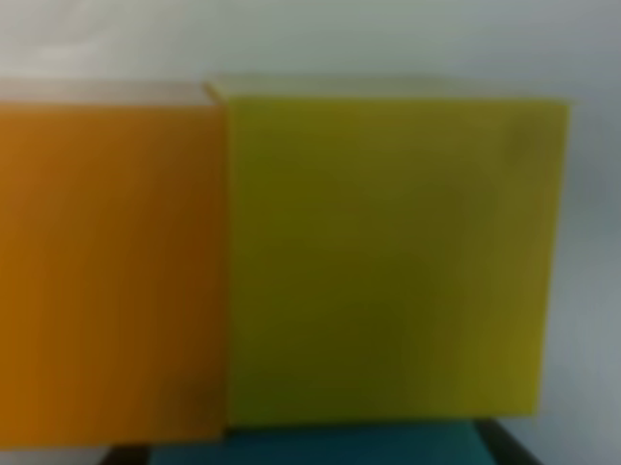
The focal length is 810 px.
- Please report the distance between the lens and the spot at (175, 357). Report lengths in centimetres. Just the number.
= 9.6
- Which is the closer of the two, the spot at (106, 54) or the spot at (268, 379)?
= spot at (268, 379)
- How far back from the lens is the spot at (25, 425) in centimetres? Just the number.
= 9.3
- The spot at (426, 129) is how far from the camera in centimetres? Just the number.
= 9.4
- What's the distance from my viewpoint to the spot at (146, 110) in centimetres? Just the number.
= 8.8
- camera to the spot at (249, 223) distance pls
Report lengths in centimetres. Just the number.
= 9.3
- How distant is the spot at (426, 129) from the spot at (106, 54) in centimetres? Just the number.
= 5.1
